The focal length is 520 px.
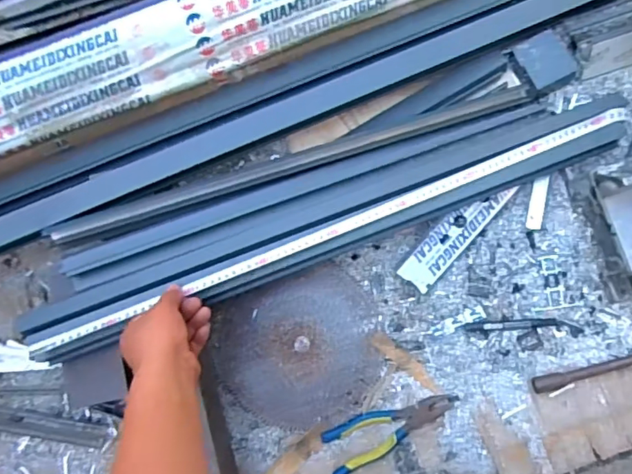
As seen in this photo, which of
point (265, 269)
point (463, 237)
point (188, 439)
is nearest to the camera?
point (188, 439)

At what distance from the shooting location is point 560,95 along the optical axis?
2.476 feet

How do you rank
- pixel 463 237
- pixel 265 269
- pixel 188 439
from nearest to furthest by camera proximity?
pixel 188 439 → pixel 265 269 → pixel 463 237

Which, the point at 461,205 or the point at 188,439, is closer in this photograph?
the point at 188,439

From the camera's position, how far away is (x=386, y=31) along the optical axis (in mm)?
789

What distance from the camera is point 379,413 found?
2.360 ft

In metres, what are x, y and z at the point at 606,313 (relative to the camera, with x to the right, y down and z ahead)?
(0.414, 0.110, 0.701)

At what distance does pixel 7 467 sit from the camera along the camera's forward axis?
2.518 ft

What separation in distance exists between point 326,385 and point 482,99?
46.9cm

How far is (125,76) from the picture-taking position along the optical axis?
73.1 centimetres

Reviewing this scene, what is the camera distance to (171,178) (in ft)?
2.640

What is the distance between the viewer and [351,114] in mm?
794

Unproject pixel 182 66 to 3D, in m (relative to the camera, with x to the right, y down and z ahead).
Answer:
(-0.175, -0.226, 0.737)

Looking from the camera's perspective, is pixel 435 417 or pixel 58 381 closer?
pixel 435 417

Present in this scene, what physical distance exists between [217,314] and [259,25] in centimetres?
40.9

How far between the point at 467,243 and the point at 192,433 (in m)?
0.455

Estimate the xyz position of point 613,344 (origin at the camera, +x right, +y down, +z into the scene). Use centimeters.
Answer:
(42.2, 15.3, 69.4)

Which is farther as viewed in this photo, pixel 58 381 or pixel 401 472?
pixel 58 381

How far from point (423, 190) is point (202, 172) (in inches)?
13.26

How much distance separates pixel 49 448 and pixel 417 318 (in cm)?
56.5

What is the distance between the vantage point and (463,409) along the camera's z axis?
2.328ft

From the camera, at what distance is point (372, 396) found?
731 mm

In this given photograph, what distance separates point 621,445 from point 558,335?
17.0cm
